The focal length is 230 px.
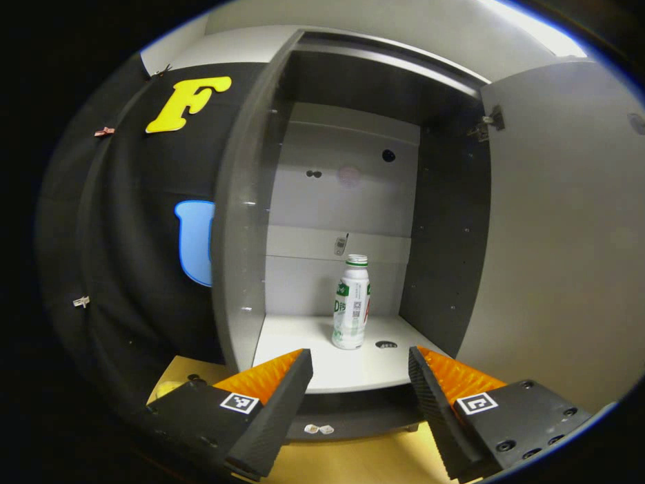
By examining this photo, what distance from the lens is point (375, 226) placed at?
526mm

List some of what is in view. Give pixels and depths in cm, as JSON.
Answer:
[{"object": "bottle", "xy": [352, 303], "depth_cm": 37.4}, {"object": "small dark disc", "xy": [385, 344], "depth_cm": 39.3}, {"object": "cabinet floor", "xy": [308, 344], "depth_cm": 39.1}]

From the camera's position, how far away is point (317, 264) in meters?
0.52

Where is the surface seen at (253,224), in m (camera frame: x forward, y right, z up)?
(0.329, -0.107, 0.030)

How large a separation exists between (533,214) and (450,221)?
195mm

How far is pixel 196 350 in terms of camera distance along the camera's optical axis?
64.7cm

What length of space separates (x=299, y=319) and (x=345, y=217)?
30.0 centimetres

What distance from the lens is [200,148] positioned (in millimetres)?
599

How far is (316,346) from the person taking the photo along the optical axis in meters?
0.39

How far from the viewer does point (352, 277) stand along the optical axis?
0.37m

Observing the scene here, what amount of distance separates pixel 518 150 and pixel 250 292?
476 mm

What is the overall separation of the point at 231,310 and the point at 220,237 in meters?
0.09

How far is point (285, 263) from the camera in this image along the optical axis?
509mm

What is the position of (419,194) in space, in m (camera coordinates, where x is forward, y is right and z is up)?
(0.511, 0.242, 0.140)

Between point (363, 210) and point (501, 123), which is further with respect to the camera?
point (363, 210)

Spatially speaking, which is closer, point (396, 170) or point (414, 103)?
point (414, 103)

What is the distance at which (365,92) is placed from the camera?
0.37m

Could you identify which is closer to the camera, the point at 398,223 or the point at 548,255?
the point at 548,255
